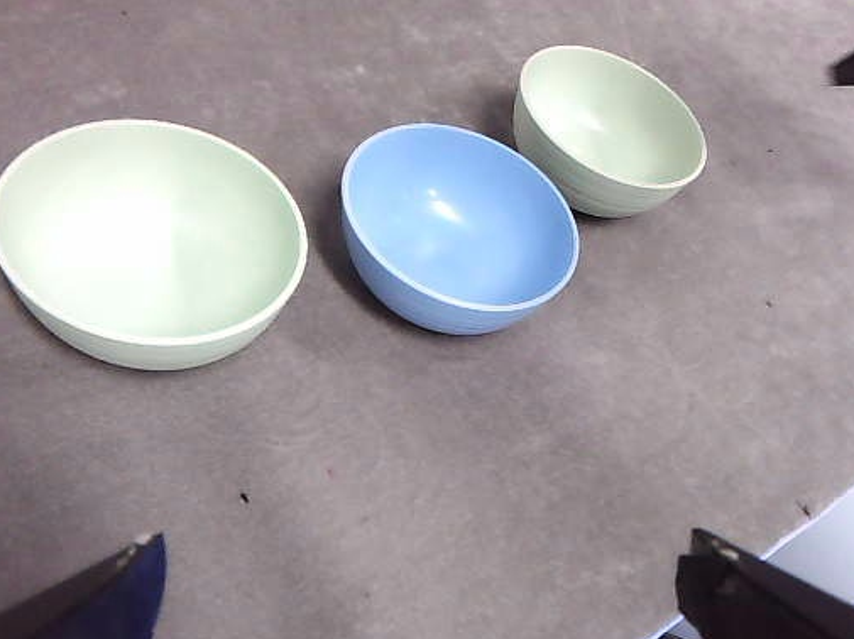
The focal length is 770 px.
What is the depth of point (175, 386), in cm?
37.7
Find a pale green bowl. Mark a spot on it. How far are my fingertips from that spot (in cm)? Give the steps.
Where the fingertips would meet: pixel (426, 558), depth ≈ 13.3 cm
Pale green bowl: pixel (146, 242), depth ≈ 40.4 cm
Forward = object depth - fingertip depth = 40.4 - 13.3 = 27.1 cm
Right of the fingertips ≈ -14.7 cm
Down from the fingertips ≈ -11.1 cm
Straight-line distance = sqrt(forward^2 + right^2 + down^2) = sqrt(27.1^2 + (-14.7)^2 + (-11.1)^2) = 32.8 cm
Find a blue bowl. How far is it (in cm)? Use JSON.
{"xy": [459, 227], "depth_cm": 47.7}
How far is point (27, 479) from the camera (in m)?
0.331
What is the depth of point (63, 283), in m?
0.372
